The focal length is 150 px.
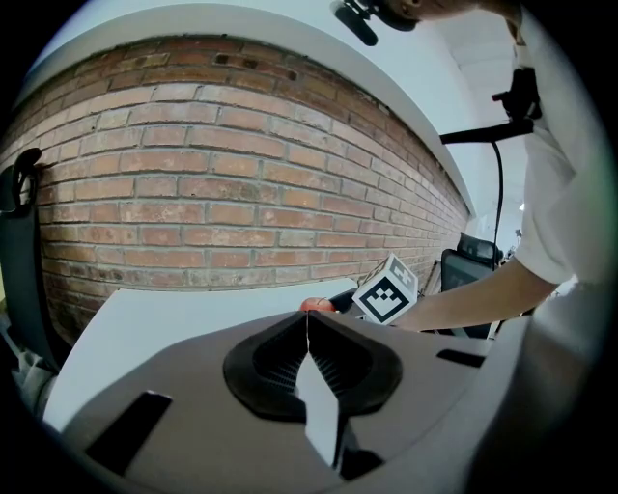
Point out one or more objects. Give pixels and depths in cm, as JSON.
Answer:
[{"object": "table", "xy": [184, 308], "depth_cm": 27.9}, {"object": "brick wall", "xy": [222, 202], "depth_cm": 31.5}, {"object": "apple", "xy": [317, 304], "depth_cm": 28.0}]

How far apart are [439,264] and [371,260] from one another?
114.7 cm

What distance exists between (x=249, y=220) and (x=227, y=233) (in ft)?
0.214

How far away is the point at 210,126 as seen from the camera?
0.244m

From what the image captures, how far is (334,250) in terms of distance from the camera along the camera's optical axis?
0.510 meters

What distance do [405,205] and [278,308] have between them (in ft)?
2.338

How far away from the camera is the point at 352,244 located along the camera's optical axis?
1.775ft

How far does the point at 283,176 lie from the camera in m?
0.358

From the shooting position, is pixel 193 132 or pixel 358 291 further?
pixel 193 132

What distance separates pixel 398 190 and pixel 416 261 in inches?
23.94

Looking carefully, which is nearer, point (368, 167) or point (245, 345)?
point (245, 345)

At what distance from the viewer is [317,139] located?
360 millimetres

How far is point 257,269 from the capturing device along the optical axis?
407mm

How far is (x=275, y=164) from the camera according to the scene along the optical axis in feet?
1.115

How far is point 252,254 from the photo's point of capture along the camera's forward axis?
388 millimetres

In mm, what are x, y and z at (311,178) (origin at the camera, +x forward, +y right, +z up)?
(393, 12, 188)

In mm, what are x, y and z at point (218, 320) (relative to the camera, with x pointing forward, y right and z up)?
(280, -201, -173)

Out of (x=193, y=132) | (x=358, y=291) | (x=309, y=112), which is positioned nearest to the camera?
(x=358, y=291)
